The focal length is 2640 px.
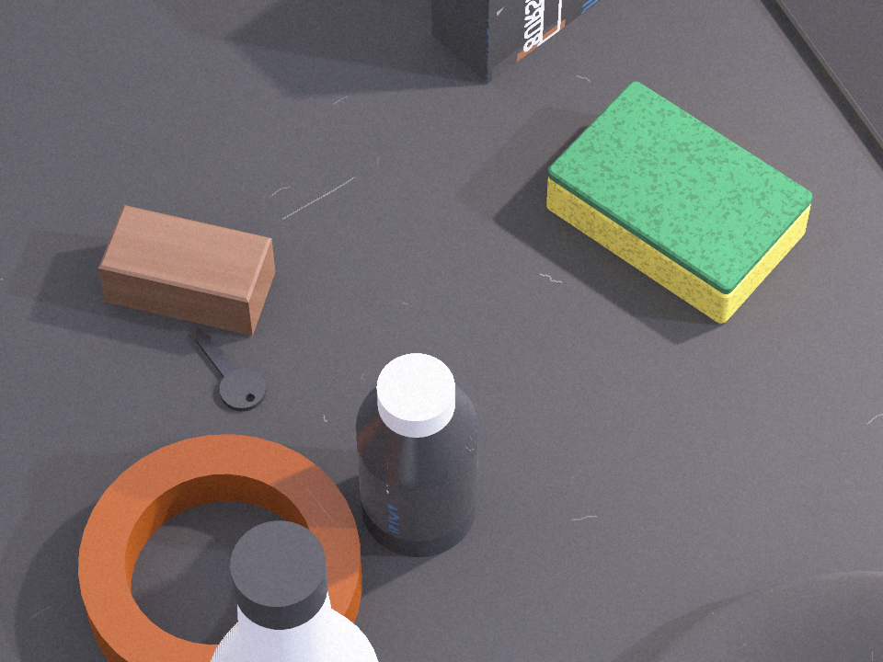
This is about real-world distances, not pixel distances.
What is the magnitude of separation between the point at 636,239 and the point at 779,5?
158mm

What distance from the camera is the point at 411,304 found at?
1147 millimetres

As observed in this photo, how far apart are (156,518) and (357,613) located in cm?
9.2

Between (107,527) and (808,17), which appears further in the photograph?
(808,17)

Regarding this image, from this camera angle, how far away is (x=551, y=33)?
1219mm

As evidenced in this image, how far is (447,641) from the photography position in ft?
3.494

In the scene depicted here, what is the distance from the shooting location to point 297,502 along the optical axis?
1.071m

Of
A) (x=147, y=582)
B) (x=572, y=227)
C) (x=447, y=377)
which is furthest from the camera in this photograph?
(x=572, y=227)

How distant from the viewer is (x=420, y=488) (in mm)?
1033

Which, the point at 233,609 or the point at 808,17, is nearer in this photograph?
the point at 233,609

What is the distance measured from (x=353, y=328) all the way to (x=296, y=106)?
12.2cm

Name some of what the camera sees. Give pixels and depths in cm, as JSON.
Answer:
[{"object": "sponge", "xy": [678, 200], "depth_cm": 113.8}, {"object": "block", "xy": [188, 269], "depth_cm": 112.2}]

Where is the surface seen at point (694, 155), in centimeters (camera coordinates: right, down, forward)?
(11.0, -7.6, 115.0)

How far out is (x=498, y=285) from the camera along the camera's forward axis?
3.780 ft

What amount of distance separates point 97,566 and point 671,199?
0.961 feet

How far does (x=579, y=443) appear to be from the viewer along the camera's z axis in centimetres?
111.2

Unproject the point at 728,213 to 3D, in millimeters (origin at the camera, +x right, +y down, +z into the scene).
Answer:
(123, -50, 1134)

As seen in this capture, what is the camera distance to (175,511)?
3.583 ft
